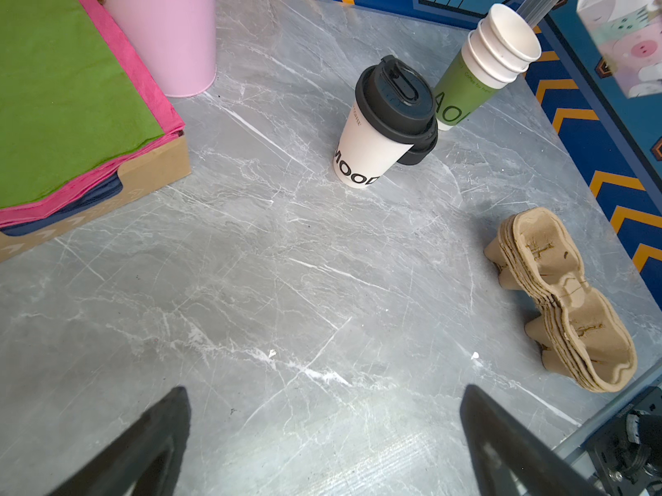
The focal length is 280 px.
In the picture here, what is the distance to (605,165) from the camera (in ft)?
2.013

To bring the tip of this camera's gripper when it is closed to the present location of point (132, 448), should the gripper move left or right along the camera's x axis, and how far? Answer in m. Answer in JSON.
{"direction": "left", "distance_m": 0.047}

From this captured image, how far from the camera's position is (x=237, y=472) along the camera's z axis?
228 mm

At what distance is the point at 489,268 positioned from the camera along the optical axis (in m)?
0.406

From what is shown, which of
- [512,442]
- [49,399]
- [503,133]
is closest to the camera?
[512,442]

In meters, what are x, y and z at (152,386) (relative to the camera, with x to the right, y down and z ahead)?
(-0.145, 0.106, 0.226)

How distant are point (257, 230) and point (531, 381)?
0.387 m

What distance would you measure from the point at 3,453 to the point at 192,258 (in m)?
0.170

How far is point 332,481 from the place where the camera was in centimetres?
25.0

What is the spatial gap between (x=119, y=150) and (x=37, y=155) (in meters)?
0.056

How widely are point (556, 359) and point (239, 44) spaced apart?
22.44 inches

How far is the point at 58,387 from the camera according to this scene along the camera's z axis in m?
0.206

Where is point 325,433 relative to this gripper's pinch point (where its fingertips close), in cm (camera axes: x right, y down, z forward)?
(-0.3, 11.2, 16.6)

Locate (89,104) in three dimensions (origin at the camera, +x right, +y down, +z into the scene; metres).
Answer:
(-0.204, -0.114, 0.230)

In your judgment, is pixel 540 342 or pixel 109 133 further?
pixel 540 342

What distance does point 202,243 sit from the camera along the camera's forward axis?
27.6 centimetres

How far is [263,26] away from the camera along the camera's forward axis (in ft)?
1.340

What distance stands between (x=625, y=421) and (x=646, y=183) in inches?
17.65

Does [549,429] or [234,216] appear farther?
[549,429]

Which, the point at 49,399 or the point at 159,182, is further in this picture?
the point at 159,182

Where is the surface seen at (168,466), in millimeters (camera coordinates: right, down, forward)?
(-48, 61, 83)

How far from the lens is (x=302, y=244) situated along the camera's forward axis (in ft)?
1.031

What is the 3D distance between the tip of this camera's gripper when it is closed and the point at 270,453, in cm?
19.2

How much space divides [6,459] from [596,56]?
103.1 centimetres

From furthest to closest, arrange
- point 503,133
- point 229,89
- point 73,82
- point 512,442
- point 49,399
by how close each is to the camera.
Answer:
point 503,133
point 229,89
point 73,82
point 49,399
point 512,442

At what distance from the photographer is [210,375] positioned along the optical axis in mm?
243

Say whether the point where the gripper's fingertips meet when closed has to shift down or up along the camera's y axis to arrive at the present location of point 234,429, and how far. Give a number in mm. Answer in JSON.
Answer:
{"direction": "down", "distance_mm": 94}
